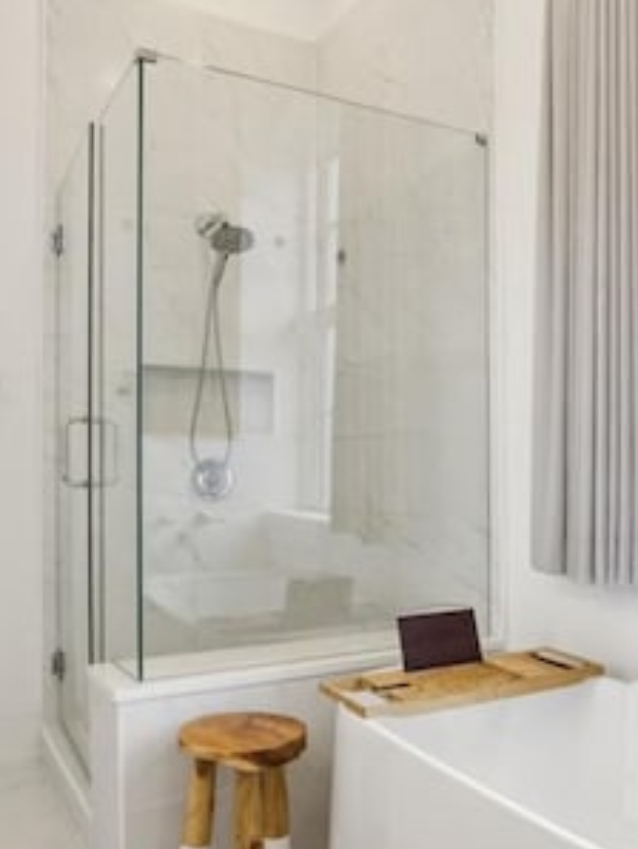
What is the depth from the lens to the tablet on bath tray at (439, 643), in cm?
213.1
